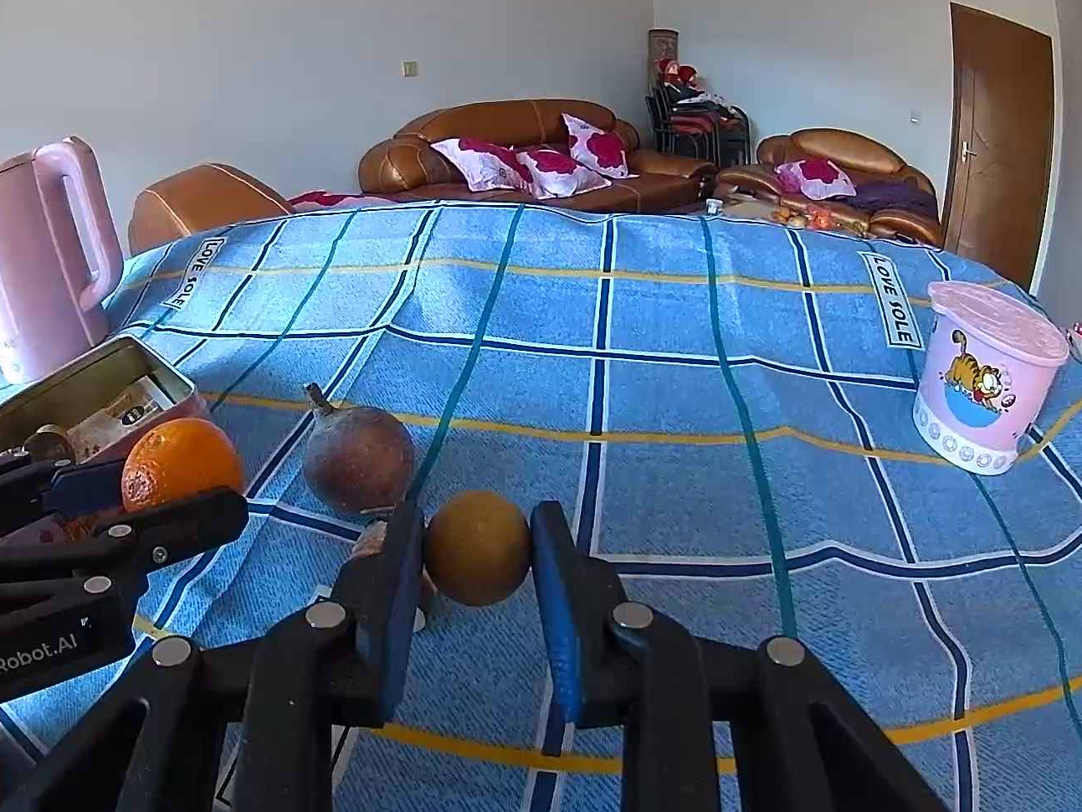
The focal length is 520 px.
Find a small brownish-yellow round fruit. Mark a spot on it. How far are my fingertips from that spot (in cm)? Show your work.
Where the fingertips would meet: at (476, 525), depth ≈ 12.9 cm
Small brownish-yellow round fruit: at (477, 541), depth ≈ 11.1 cm
Forward = object depth − fingertip depth = 11.1 − 12.9 = -1.8 cm
Right of the fingertips ≈ 0.0 cm
Down from the fingertips ≈ -0.1 cm
Total distance = √(forward² + right² + down²) = √((-1.8)² + 0.0² + (-0.1)²) = 1.8 cm
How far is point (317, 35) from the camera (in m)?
2.026
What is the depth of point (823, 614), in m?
0.138
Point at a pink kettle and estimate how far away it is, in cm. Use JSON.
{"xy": [40, 295], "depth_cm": 35.0}
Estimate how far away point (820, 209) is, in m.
2.252
